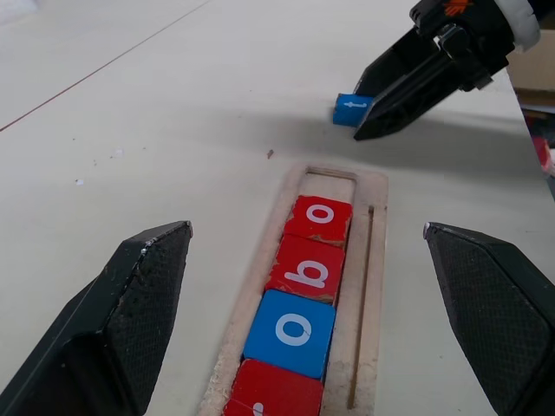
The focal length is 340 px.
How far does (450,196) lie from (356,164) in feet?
0.198

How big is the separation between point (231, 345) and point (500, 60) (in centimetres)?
20.9

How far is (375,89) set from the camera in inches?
10.44

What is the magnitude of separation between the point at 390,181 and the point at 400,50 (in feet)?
0.346

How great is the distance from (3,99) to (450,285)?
0.352 metres

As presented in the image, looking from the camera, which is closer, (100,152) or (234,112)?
(100,152)

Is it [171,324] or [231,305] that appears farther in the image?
[231,305]

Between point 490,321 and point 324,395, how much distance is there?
0.073 m

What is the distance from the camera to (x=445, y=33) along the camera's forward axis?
187 millimetres

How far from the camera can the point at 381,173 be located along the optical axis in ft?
0.704

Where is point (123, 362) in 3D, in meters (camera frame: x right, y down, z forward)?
(-0.029, 0.029, 0.063)

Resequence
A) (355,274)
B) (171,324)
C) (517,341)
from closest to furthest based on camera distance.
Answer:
(517,341) < (171,324) < (355,274)

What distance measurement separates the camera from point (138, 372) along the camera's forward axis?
0.067 m

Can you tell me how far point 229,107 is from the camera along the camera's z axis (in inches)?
10.90

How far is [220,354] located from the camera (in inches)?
5.30

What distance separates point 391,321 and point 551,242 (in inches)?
4.16

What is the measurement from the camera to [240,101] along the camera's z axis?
0.932 ft

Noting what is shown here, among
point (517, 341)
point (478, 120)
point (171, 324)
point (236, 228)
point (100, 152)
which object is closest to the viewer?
point (517, 341)

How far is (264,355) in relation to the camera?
0.128m

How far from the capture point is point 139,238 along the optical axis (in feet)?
0.263

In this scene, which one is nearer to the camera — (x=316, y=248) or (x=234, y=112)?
(x=316, y=248)

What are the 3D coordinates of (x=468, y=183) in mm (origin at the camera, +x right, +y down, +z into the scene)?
(119, -16, 212)

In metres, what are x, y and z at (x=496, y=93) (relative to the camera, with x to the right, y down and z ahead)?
(0.197, -0.105, 0.304)
